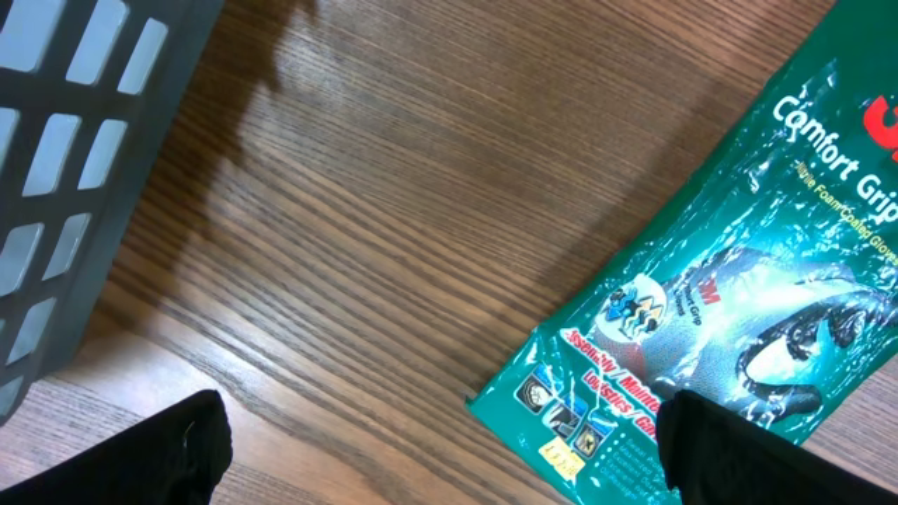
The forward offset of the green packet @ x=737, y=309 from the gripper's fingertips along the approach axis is 9.8cm.
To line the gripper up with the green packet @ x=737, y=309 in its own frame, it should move 12.7cm to the right and 3.8cm down.
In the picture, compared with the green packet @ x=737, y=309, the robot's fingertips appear lower.
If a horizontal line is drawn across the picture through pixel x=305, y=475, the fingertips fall above it.
